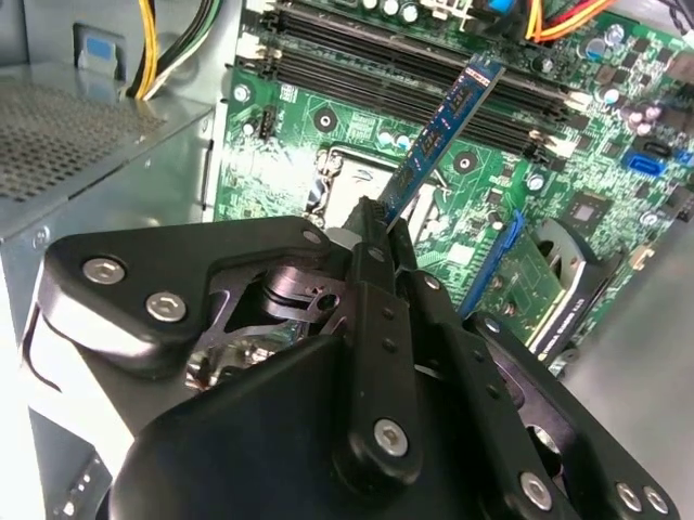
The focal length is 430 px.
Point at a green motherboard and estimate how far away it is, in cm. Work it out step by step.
Pixel: (579, 141)
Endpoints: (223, 157), (687, 186)
Size in the image = sqrt((687 - 223)^2 + (186 - 157)^2) = 465 px
Actual size ≈ 24.1 cm
Depth = focal length * actual size / size in the image = 430 * 24.1 / 465 = 22.3 cm
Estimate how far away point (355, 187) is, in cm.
23.0
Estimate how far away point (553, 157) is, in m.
0.201
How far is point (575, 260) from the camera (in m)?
0.177
